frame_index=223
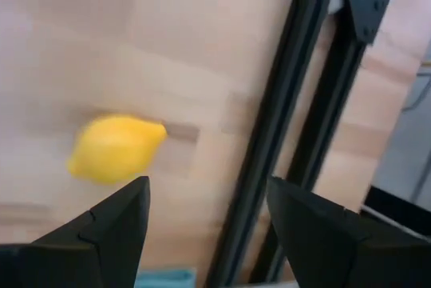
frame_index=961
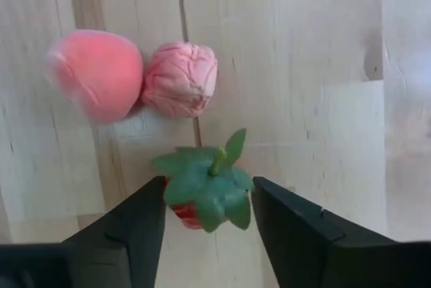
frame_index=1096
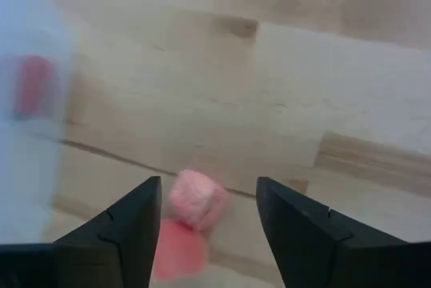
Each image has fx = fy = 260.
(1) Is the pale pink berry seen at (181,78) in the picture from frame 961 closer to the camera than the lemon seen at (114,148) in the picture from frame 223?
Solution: Yes.
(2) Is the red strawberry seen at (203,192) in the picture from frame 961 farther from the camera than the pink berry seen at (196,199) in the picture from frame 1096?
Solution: No.
